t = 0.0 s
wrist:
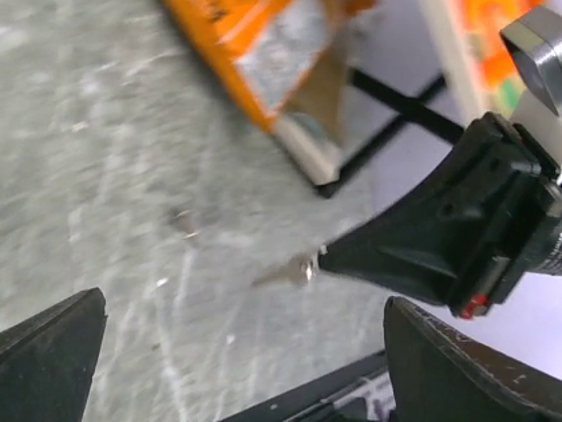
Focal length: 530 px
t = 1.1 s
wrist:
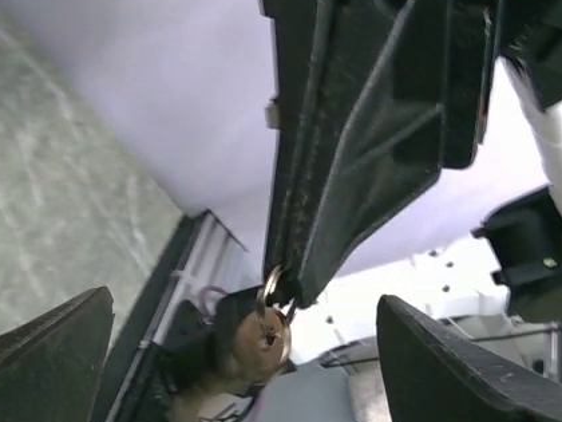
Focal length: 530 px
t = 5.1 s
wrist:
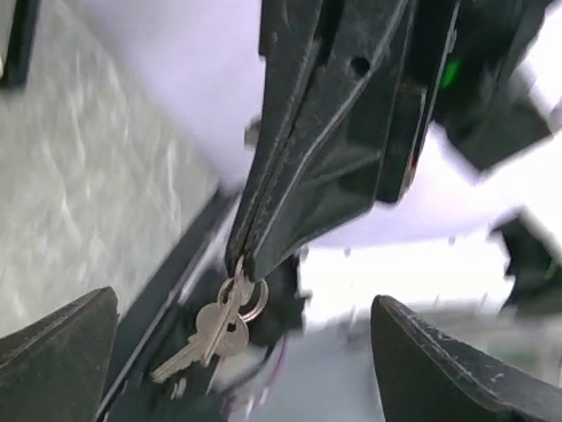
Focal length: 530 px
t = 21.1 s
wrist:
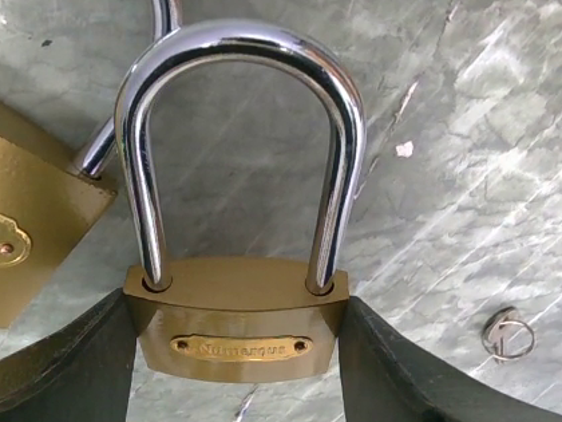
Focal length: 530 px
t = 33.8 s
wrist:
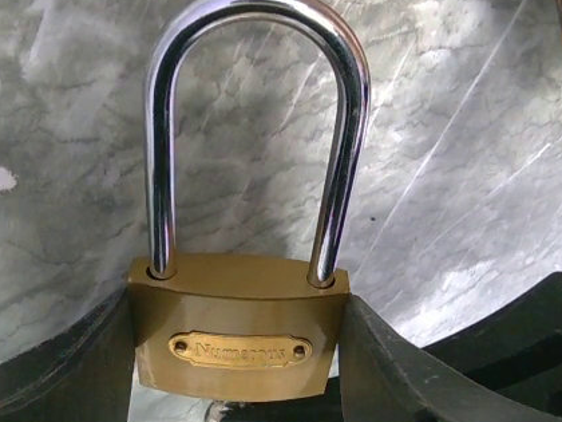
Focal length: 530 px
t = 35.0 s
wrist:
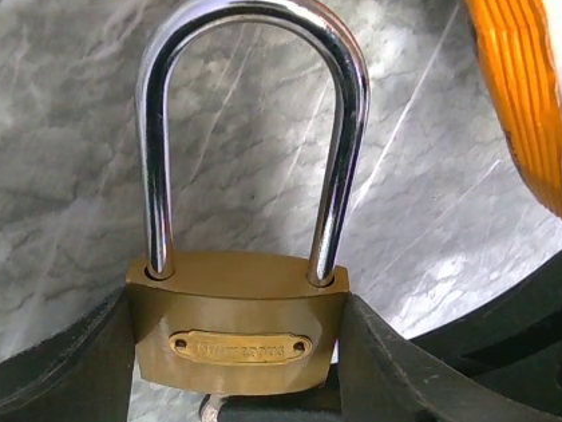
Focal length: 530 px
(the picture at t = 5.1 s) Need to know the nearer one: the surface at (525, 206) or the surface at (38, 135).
surface at (525, 206)
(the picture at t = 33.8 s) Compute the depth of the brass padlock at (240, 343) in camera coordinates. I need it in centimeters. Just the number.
13.5
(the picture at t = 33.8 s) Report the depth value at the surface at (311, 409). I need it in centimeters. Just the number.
16.4
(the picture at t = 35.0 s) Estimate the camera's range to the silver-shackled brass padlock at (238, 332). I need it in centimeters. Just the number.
13.4
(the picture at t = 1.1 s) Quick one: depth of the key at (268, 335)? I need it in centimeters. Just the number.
12.8
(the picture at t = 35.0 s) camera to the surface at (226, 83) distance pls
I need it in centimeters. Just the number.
14.4
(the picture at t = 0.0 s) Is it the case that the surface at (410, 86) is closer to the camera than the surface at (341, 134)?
no
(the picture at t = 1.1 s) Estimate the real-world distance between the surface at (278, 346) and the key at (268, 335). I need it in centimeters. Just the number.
0.4
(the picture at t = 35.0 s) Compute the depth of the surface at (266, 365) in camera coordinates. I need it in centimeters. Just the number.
13.8
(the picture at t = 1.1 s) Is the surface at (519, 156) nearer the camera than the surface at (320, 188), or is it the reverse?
surface at (320, 188)
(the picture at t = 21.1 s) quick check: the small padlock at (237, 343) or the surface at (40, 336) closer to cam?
small padlock at (237, 343)
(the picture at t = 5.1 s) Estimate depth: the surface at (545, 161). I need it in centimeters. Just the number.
36.0
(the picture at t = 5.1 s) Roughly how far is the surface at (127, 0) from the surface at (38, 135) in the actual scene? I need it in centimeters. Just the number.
28.2
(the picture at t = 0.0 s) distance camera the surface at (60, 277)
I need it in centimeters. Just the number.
36.0
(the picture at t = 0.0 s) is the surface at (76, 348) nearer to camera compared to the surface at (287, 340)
yes
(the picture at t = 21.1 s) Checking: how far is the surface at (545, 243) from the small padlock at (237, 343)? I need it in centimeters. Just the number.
15.1
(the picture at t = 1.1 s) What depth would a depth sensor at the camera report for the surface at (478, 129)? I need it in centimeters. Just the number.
17.0
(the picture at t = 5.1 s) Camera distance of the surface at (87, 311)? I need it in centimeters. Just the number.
12.4
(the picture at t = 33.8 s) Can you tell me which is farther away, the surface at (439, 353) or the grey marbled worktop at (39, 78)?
surface at (439, 353)
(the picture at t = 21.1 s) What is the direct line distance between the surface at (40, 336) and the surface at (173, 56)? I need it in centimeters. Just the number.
10.7
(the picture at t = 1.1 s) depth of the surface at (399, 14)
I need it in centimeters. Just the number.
13.2
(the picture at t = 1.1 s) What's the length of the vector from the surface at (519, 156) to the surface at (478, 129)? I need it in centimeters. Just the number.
56.1
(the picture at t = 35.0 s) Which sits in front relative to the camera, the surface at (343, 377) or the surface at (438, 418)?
surface at (438, 418)
